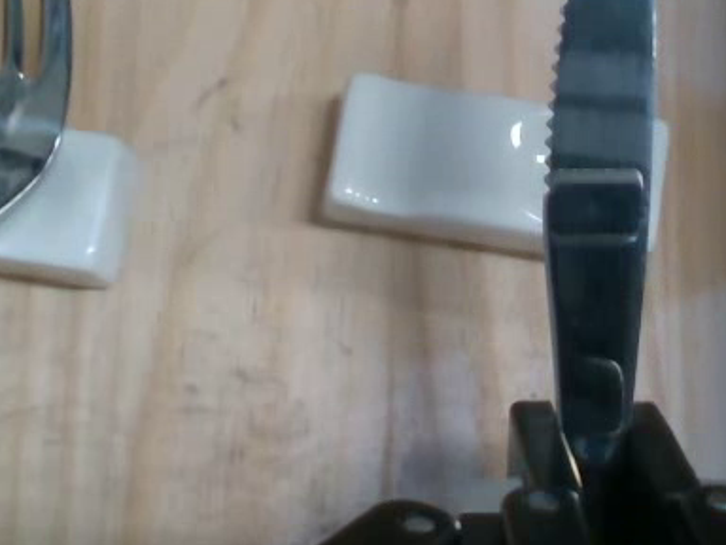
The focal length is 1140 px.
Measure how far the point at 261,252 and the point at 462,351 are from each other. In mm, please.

Around 53 millimetres.

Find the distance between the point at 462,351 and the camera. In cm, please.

Around 26.7 centimetres.

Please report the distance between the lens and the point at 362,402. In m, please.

Around 0.265 metres.

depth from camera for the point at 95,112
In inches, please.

Around 11.0 inches.

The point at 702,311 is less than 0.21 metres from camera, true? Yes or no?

No.

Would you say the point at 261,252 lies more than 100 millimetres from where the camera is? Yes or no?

Yes.

